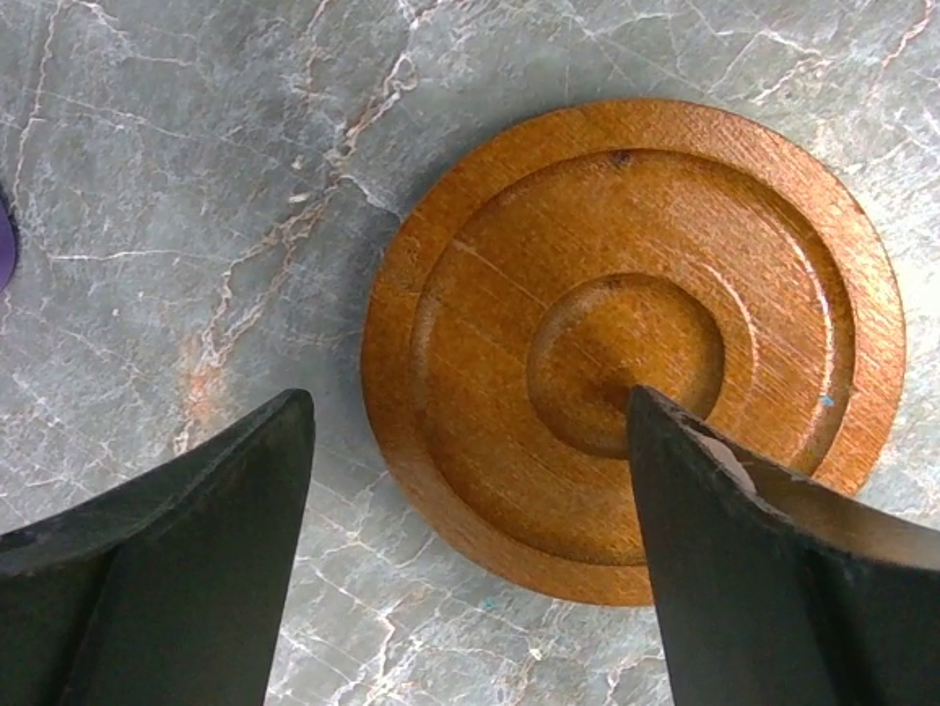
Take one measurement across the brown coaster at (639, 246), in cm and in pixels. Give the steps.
Actual size ≈ 11.0 cm
Opposite edges: (391, 468), (861, 213)
Apparent size = √((861 - 391)² + (468 - 213)²) = 535 px
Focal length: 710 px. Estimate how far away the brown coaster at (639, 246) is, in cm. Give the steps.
Depth = focal length × actual size / apparent size = 710 × 11.0 / 535 = 14.6 cm
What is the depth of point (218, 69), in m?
0.14
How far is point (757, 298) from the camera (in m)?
0.14
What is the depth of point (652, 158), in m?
0.14
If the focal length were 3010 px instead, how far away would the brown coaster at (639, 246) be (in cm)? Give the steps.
Depth = focal length × actual size / apparent size = 3010 × 11.0 / 535 = 61.9 cm
